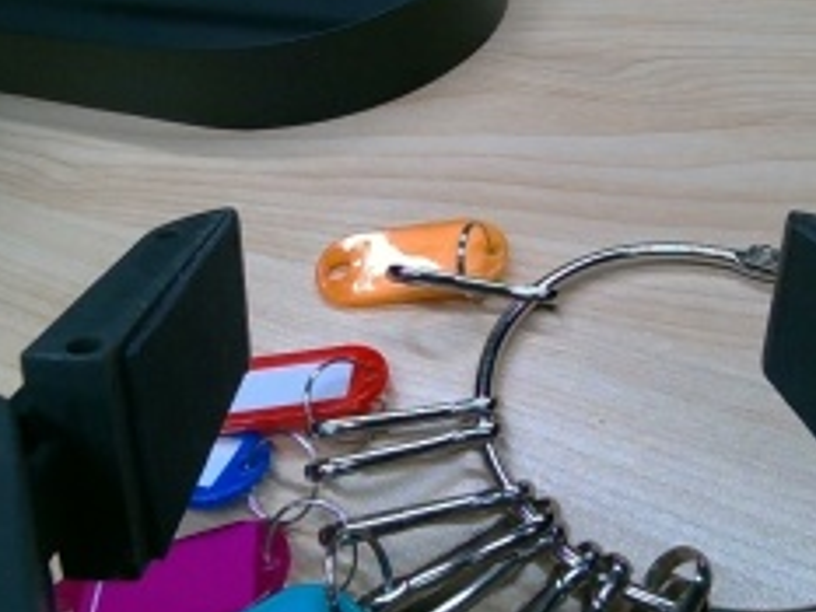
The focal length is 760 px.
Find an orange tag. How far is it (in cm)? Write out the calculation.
Location: (457, 246)
Endpoints: (316, 272), (507, 253)
Apparent size = √((507 - 316)² + (272 - 253)²) = 192 px
Physical size ≈ 4.8 cm
Depth = focal length × physical size / apparent size = 760 × 4.8 / 192 = 19.0 cm
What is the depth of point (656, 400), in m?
0.153
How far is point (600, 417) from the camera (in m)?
0.152
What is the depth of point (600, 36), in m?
0.258
